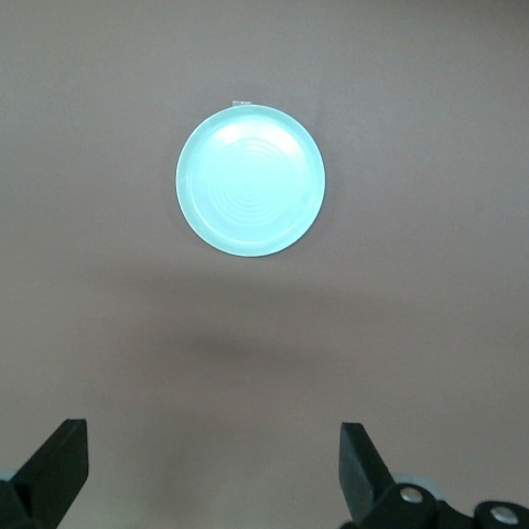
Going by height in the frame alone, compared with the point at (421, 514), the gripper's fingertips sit higher.
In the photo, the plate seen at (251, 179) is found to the right of the gripper.
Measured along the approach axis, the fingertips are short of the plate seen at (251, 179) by 0.389 m.
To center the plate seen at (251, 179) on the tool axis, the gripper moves 0.023 m to the right and 0.142 m up.
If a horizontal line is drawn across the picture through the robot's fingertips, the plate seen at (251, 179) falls above it.
